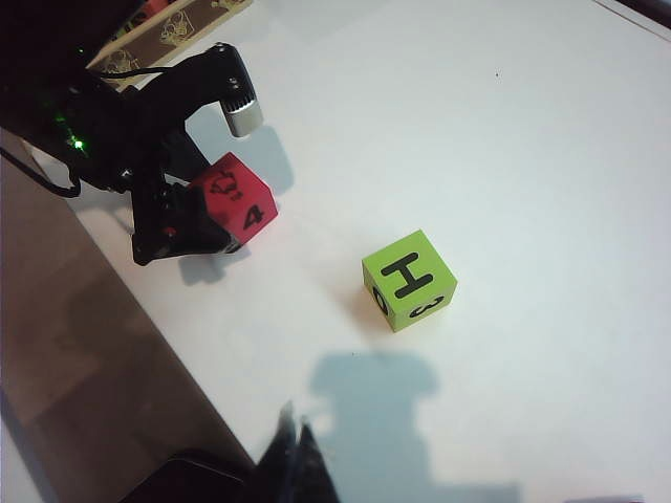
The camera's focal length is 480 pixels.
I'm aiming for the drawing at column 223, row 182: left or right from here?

Left.

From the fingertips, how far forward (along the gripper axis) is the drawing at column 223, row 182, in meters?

Approximately 0.297 m.

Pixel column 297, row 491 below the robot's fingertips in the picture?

Yes.

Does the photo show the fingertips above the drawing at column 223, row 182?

No.

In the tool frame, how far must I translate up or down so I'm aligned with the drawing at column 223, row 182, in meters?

Down 0.075 m.

